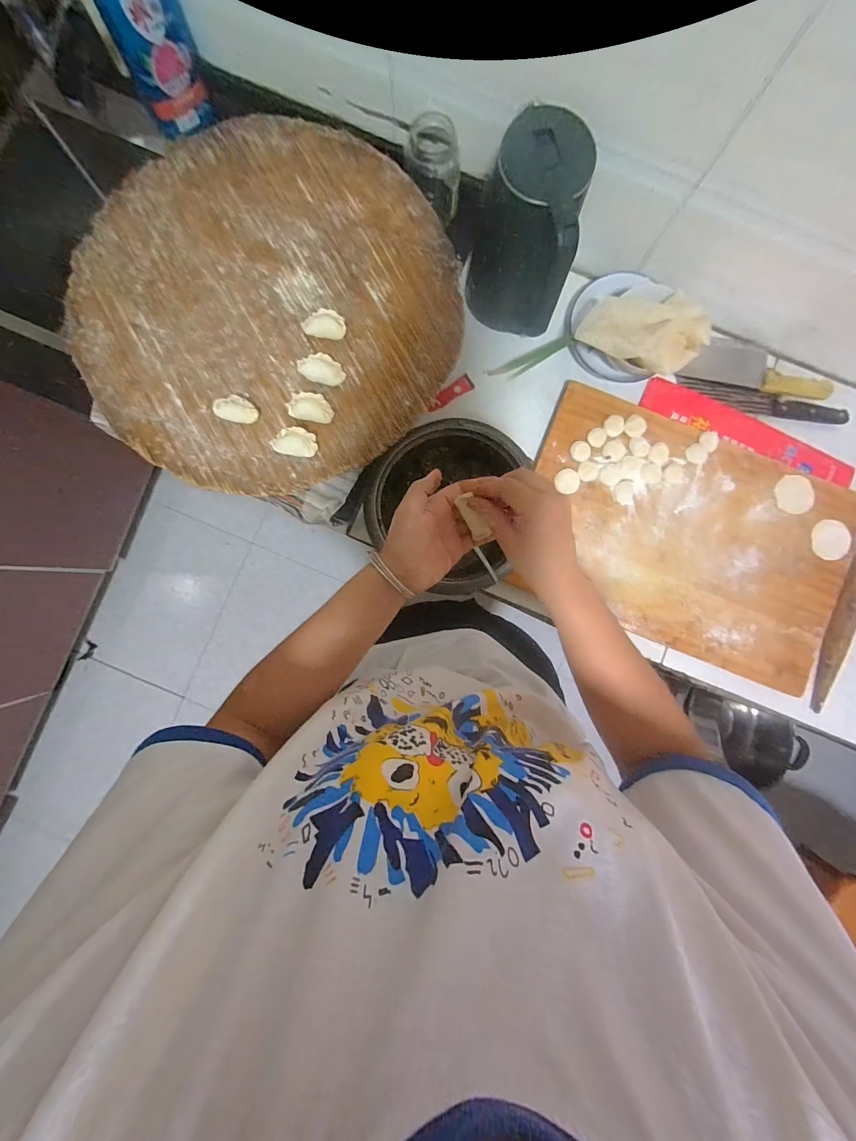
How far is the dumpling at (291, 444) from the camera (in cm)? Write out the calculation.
Opposite edges: (270, 442), (318, 447)
True span ≈ 6.1 cm
Span in the image = √((318 - 270)² + (447 - 442)²) = 48 px
Focal length ≈ 380 px
Depth = focal length · true span / span in the image = 380 · 6.1 / 48 = 48.3 cm
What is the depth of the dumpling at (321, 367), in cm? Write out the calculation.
Opposite edges: (297, 371), (344, 371)
True span ≈ 6.0 cm
Span in the image = 344 - 297 = 47 px
Depth = focal length · true span / span in the image = 380 · 6.0 / 47 = 48.5 cm
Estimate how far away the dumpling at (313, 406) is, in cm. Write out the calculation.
Opposite edges: (286, 405), (334, 412)
True span ≈ 6.2 cm
Span in the image = √((334 - 286)² + (412 - 405)²) = 49 px
Depth = focal length · true span / span in the image = 380 · 6.2 / 49 = 48.1 cm
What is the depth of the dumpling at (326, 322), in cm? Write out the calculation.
Opposite edges: (301, 325), (346, 325)
True span ≈ 5.7 cm
Span in the image = 346 - 301 = 45 px
Depth = focal length · true span / span in the image = 380 · 5.7 / 45 = 48.1 cm
